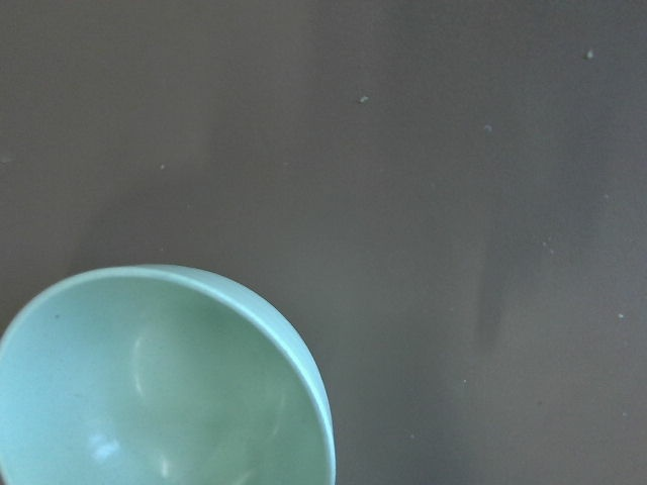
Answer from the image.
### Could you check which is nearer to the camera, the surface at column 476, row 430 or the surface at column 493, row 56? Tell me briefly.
The surface at column 493, row 56 is nearer the lens.

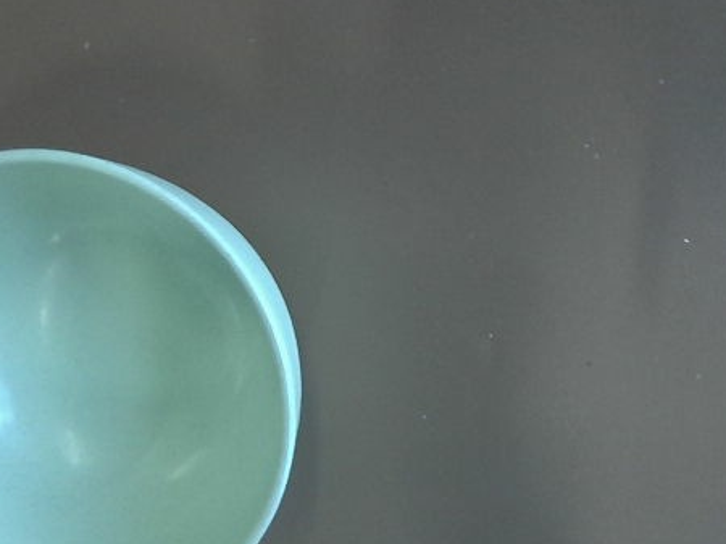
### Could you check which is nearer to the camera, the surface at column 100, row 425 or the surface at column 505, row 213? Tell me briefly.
The surface at column 505, row 213 is nearer the lens.

